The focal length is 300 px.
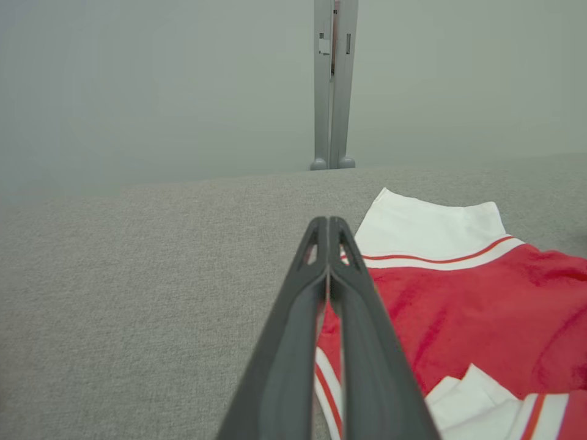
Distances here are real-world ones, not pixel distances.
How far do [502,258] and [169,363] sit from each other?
258 mm

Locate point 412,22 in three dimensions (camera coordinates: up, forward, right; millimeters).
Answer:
(387, 549, 232)

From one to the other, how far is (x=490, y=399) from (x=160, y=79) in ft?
2.160

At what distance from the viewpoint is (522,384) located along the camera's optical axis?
16.1 centimetres

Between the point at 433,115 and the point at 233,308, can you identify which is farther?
the point at 433,115

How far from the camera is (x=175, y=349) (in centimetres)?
20.1

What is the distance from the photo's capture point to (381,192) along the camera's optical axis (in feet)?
1.071

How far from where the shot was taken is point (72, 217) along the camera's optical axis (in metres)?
0.333

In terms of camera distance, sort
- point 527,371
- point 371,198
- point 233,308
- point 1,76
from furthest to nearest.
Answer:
point 1,76 > point 371,198 > point 233,308 > point 527,371

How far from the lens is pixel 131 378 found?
18.9cm

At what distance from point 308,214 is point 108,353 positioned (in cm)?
19.7

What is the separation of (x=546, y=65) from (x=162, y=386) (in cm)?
91.7

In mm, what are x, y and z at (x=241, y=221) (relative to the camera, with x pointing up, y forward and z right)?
(-1, 307, -52)

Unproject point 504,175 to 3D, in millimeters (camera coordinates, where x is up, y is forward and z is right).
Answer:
(60, 376, 284)

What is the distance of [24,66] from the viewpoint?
53.0 centimetres

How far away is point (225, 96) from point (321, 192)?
0.370 m

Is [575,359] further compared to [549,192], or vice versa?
[549,192]

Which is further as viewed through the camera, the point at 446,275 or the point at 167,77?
the point at 167,77

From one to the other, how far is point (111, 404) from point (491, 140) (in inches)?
34.79

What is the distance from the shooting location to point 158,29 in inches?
20.41

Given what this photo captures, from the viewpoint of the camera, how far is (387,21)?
21.40 inches

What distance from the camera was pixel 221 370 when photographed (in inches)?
7.45

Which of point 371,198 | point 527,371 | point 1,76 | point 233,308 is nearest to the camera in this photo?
point 527,371
